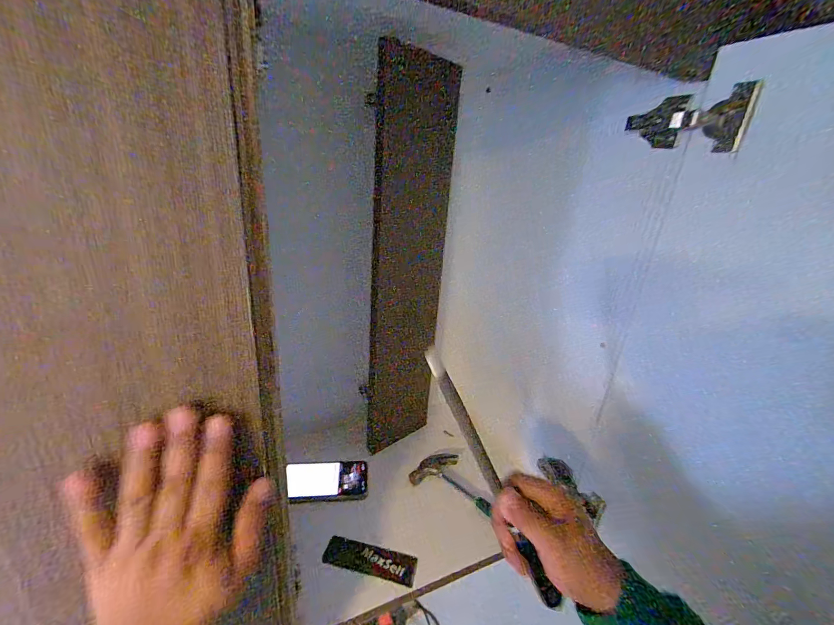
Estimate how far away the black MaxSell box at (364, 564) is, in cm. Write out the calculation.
Edge pixels: (325, 548), (415, 573)
Actual size ≈ 13.6 cm
Size in the image = √((415 - 325)² + (573 - 548)²) = 93 px
Focal length ≈ 360 px
Depth = focal length · actual size / size in the image = 360 · 13.6 / 93 = 52.6 cm
